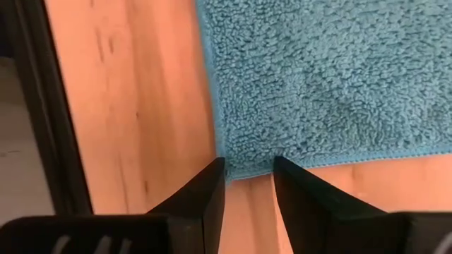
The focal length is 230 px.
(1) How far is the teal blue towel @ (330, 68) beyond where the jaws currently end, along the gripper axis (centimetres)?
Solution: ~0.7 centimeters
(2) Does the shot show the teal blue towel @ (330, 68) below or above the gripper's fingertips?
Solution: above
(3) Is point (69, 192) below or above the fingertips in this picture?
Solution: below
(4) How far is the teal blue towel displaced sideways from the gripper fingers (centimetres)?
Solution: right 3.3 centimeters
